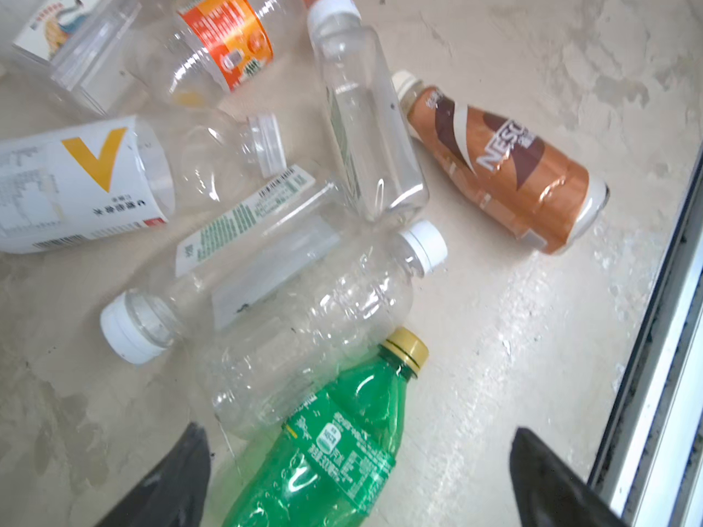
* **hand-cam up/down offset from the tool axis to the green bottle at [304, 504] (cm; count down as positive):** 13
* **wrist-cam fingertip alignment to the brown bottle at [512, 173] (cm; positive means left and down):** (-10, -2)
* **the green bottle at [304, 504] lateral offset from jaws (cm; count left as positive):** 3
